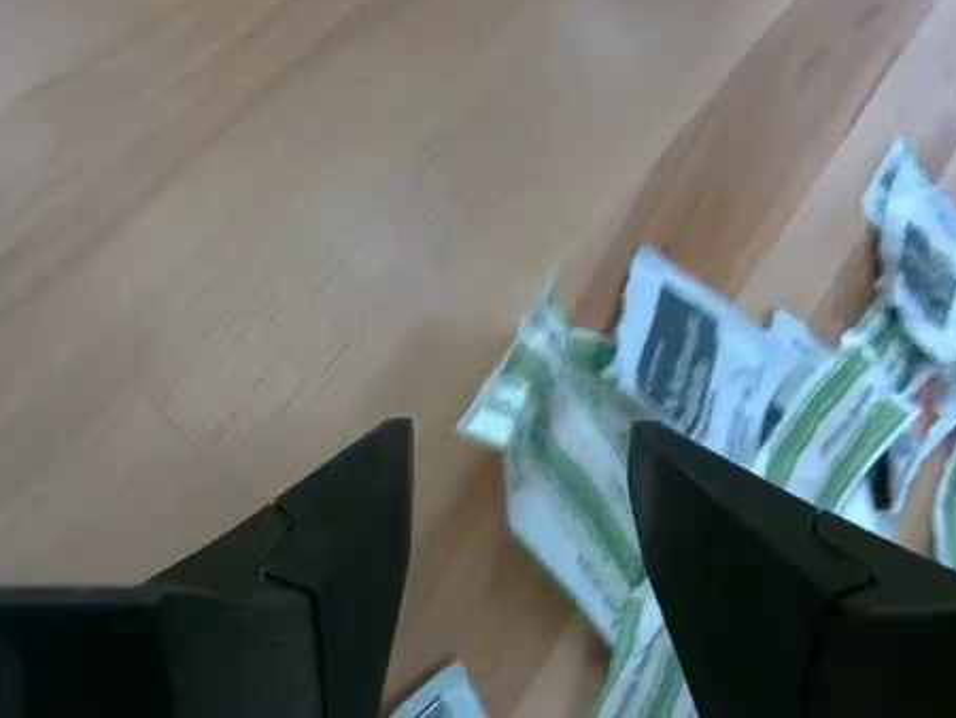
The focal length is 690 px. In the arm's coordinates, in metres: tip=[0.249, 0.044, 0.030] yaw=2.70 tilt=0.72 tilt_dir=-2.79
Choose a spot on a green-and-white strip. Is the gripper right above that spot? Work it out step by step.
Green-and-white strip: pixel (568, 464)
Where the gripper would land: (432, 457)
Offset right in the picture ≈ 0.029 m
Offset up in the picture ≈ -0.003 m
Picture right, in the arm's axes = (cos(yaw), sin(yaw)) = (cos(2.70), sin(2.70)) = (-0.904, 0.427)
Picture up, in the arm's axes = (-sin(yaw), cos(yaw)) = (-0.427, -0.904)
Move = offset right × picture right + offset up × picture up = 0.029 × (-0.904, 0.427) + (-0.003) × (-0.427, -0.904) = (-0.025, 0.015) m
Goal = tip + move = (0.249, 0.044) + (-0.025, 0.015) = (0.224, 0.059) m
Length of the move = √((-0.025)² + 0.015²) = 0.029 m
Lined up (within 0.02 m)? 0.029 ≥ 0.02, so no
